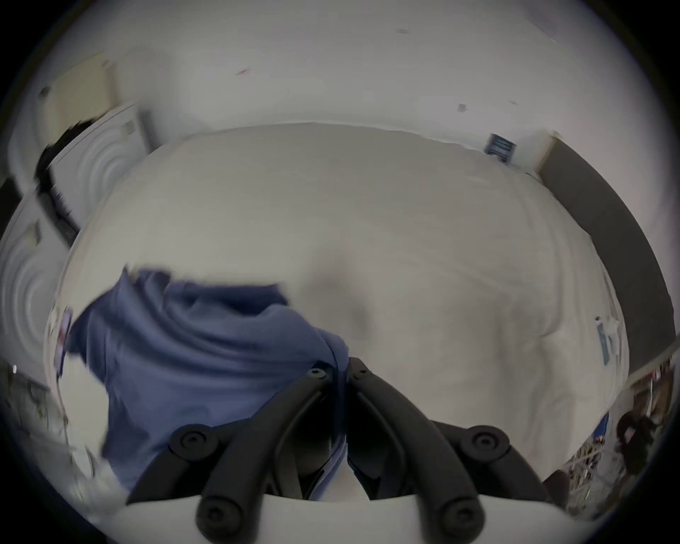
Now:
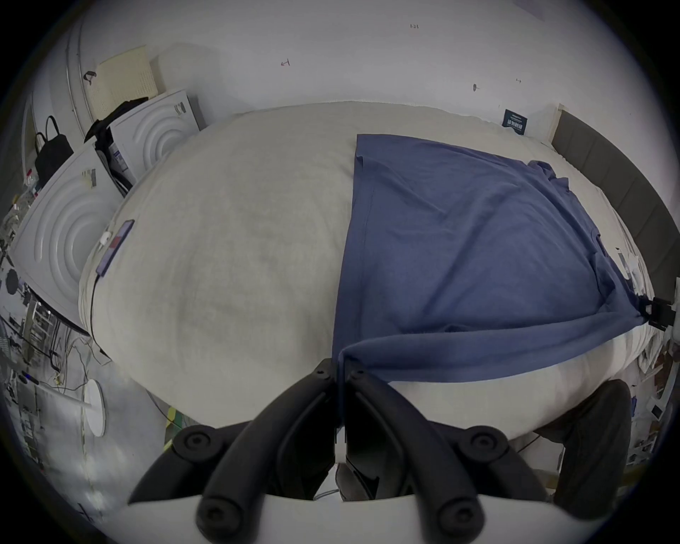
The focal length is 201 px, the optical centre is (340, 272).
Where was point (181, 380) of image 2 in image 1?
out of view
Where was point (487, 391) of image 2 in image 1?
out of view
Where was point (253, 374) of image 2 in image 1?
out of view
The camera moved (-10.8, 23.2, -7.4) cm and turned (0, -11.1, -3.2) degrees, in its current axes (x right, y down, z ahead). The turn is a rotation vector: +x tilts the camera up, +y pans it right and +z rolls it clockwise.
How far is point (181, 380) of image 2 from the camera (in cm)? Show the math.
In image 1: out of view, so can't triangulate
Estimated depth ≈ 14.9 cm
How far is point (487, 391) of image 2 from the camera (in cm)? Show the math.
In image 1: out of view, so can't triangulate
Estimated depth ≈ 12.8 cm
